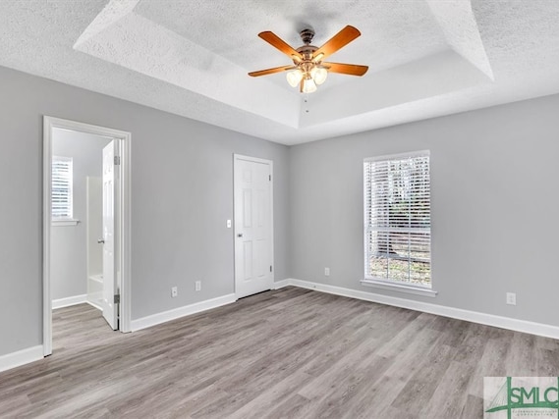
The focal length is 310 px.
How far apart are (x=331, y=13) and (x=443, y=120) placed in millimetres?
2247

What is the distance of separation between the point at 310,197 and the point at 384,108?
2.03 metres

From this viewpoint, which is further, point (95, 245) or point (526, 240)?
point (95, 245)

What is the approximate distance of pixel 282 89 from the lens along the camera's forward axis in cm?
405

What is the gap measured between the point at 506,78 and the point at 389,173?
174 cm

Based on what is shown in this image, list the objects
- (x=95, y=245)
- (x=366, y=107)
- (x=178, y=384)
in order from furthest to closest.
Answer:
1. (x=95, y=245)
2. (x=366, y=107)
3. (x=178, y=384)

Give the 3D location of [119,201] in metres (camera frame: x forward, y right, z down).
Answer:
(3.36, -1.75, -0.09)

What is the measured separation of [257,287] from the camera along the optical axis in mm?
4953

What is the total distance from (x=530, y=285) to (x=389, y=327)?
1.54 meters

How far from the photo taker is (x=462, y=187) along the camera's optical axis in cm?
383

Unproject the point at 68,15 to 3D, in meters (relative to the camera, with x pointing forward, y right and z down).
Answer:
(1.97, -1.36, -1.25)

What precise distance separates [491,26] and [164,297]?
390 cm

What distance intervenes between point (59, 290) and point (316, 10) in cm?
464

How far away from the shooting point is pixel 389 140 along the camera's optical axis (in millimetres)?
4409

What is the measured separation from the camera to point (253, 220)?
4943 millimetres

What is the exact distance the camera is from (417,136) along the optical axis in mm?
4175

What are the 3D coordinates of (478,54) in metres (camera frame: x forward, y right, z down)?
(2.58, 1.61, -1.26)

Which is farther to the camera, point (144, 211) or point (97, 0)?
point (144, 211)

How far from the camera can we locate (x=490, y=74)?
284cm

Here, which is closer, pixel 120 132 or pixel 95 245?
pixel 120 132

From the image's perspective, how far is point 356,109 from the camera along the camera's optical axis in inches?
152

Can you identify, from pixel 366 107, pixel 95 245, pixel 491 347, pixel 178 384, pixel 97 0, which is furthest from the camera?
pixel 95 245

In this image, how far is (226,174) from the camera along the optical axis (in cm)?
446
